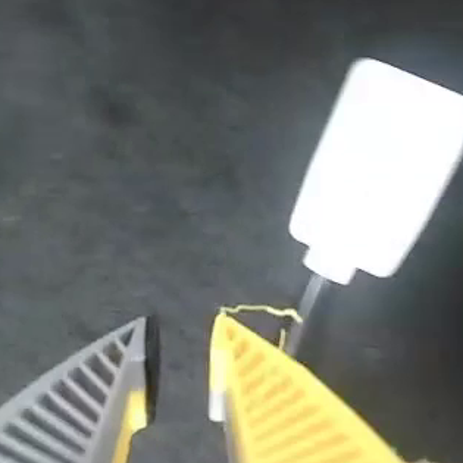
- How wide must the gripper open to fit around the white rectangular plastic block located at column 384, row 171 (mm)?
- 35 mm
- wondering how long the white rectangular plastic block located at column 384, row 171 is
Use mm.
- 60 mm
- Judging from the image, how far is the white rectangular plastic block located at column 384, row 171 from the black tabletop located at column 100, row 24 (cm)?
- 8.7 cm
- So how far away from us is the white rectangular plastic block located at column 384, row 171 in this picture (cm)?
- 17.7 cm
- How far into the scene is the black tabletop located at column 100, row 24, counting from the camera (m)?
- 0.185 m
